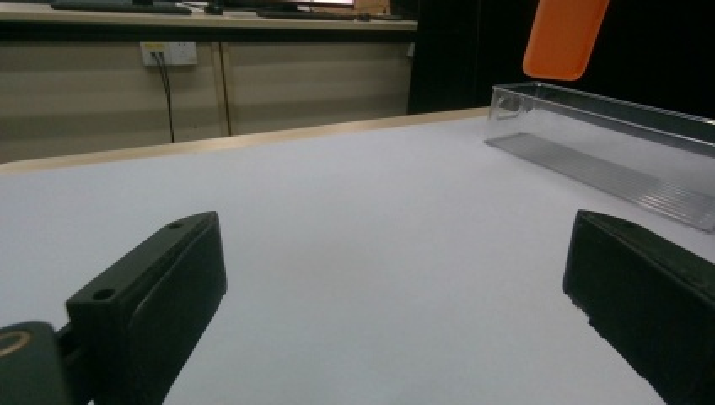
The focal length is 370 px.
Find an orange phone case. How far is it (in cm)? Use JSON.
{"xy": [567, 21], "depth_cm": 39.0}
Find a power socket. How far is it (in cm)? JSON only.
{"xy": [177, 53], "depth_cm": 125.2}
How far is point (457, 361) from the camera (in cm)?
18.4
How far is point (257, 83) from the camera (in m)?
1.481
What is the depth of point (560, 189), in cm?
37.0
